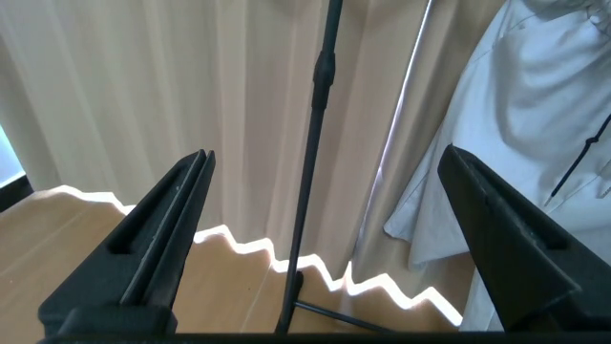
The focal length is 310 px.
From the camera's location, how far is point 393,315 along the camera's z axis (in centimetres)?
106.4

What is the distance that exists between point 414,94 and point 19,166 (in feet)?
5.344

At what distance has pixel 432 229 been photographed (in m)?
0.734

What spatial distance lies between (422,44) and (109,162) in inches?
45.93

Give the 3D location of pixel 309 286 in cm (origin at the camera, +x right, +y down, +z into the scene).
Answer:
(2.7, 41.1, 112.1)

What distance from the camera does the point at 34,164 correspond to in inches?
51.73

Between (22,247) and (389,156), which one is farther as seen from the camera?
(22,247)

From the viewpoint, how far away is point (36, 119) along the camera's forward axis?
3.911ft

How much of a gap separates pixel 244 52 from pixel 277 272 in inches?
30.40

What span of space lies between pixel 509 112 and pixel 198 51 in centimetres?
71.3

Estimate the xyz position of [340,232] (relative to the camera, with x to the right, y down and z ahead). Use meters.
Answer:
(0.127, 0.202, 1.041)

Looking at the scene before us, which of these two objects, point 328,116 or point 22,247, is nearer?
point 328,116

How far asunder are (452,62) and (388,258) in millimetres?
674

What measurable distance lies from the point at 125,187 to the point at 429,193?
115.1 cm

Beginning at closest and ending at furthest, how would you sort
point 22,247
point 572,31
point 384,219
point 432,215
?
point 572,31, point 432,215, point 384,219, point 22,247

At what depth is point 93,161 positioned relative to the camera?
1.232 m

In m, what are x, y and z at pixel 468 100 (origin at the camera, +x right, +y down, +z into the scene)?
(0.331, -0.143, 0.616)

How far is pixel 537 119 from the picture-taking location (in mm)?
501

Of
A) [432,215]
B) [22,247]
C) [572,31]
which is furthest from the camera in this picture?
[22,247]

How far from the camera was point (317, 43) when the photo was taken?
2.213 ft

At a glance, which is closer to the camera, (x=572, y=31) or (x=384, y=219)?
(x=572, y=31)

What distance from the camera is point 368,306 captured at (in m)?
1.084

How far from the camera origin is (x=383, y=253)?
105.2 cm
